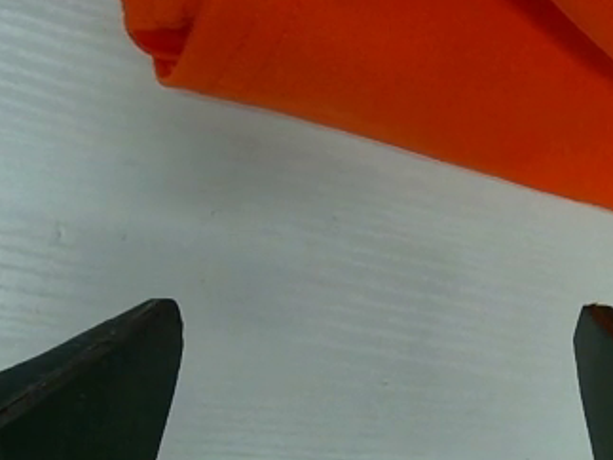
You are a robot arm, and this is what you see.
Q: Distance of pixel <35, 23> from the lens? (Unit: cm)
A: 18.1 centimetres
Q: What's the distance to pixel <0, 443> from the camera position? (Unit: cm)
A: 9.0 centimetres
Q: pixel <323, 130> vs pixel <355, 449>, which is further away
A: Pixel <355, 449>
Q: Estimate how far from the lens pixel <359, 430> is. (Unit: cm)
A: 23.6 centimetres
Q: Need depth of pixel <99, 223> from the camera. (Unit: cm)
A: 20.0 centimetres
